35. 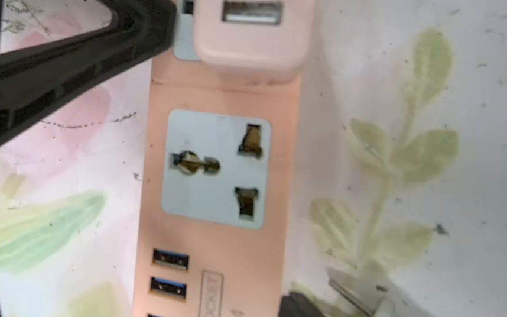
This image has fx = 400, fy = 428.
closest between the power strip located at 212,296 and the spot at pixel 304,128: power strip located at 212,296
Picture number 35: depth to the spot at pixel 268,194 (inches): 5.5
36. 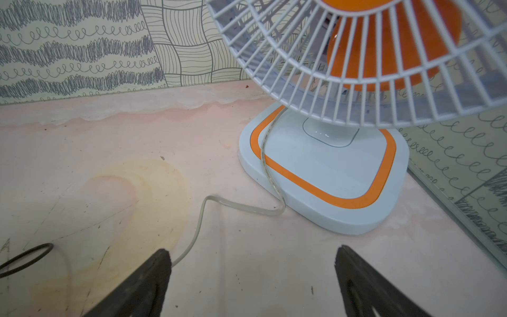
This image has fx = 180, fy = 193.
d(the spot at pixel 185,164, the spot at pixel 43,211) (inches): 6.1
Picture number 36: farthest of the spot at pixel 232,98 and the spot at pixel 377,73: spot at pixel 232,98
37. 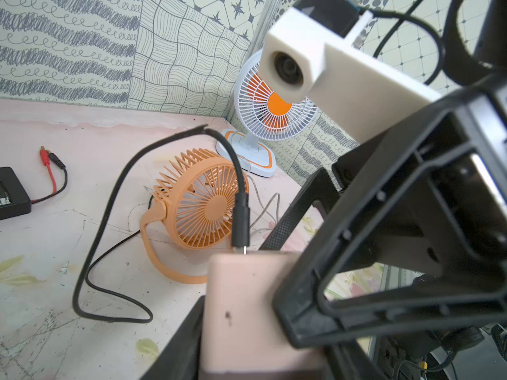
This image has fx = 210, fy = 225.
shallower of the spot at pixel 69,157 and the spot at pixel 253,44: spot at pixel 69,157
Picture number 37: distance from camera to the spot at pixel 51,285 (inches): 9.2
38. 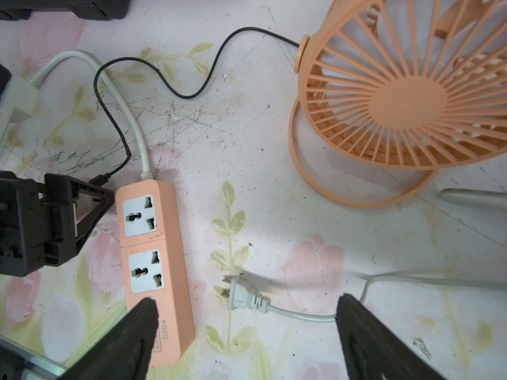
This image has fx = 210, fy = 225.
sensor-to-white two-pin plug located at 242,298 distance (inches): 7.8
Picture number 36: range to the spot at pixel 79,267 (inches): 6.2
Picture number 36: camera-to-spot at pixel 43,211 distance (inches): 7.6
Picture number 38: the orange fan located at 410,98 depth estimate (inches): 4.9
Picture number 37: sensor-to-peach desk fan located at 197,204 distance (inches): 10.9
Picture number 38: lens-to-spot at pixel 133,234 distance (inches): 8.0
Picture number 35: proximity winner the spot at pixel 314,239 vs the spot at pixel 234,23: spot at pixel 234,23
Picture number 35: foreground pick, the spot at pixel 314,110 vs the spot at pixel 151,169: spot at pixel 151,169
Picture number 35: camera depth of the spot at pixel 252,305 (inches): 5.7
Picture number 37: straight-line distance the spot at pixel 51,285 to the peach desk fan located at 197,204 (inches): 6.5
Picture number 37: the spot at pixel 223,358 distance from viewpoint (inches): 2.6
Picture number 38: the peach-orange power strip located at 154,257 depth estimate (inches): 8.0
